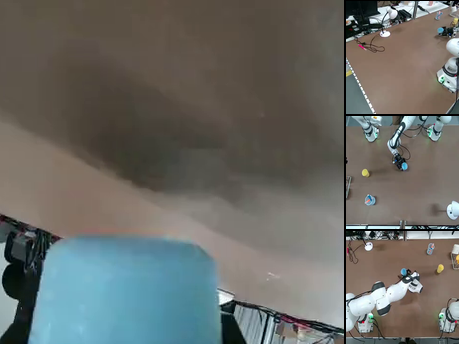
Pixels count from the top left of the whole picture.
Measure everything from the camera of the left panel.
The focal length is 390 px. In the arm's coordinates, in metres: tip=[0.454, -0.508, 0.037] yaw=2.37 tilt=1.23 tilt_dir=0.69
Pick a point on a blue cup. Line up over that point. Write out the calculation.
Blue cup: at (123, 335)
Going straight down, the gripper lands at: (169, 198)
Gap right in the picture ≈ 0.002 m
Gap up in the picture ≈ 0.061 m (measured parallel to the ground, though from here the point appears below the landing spot)
Picture right, in the arm's axes = (cos(yaw), sin(yaw)) = (cos(2.37), sin(2.37)) = (-0.717, 0.697)
Picture up, in the arm's axes = (-sin(yaw), cos(yaw)) = (-0.697, -0.717)
Move = gap right × picture right + gap up × picture up = 0.002 × (-0.717, 0.697) + 0.061 × (-0.697, -0.717) = (-0.044, -0.042) m
Target = tip + move = (0.454, -0.508) + (-0.044, -0.042) = (0.410, -0.550) m
Length of the move = √((-0.044)² + (-0.042)²) = 0.061 m
Lined up before the move (within 0.02 m)? 0.061 ≥ 0.02, so no
